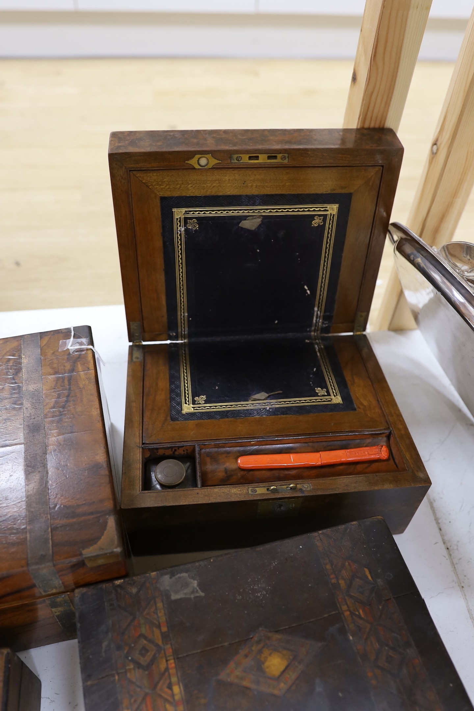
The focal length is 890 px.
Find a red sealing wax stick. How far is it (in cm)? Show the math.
Position in the image: (313, 459)
Edges: (237, 463), (388, 453)
Span in the image = sqrt((388 - 237)^2 + (463 - 453)^2) = 151 px
Physical span: about 14.9 cm
Distance = focal length * physical span / span in the image = 890 * 14.9 / 151 = 87.8 cm
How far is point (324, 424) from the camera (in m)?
0.90
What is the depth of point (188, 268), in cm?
92.2
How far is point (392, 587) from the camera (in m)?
0.75
